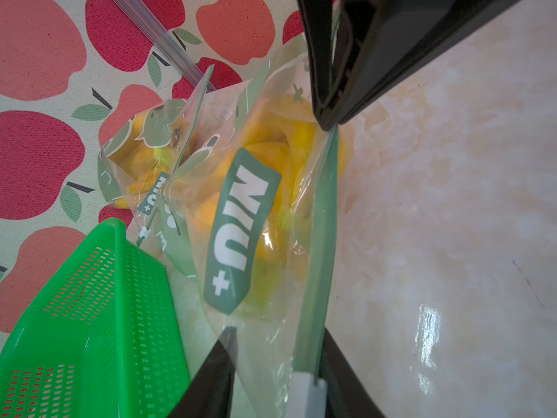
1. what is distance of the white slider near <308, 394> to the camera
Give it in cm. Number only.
6.1
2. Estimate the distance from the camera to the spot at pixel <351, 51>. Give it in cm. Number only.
6.7
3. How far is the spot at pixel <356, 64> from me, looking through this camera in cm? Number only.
6.6
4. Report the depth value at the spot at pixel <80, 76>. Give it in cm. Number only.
45.8
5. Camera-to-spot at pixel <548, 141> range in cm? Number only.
18.0
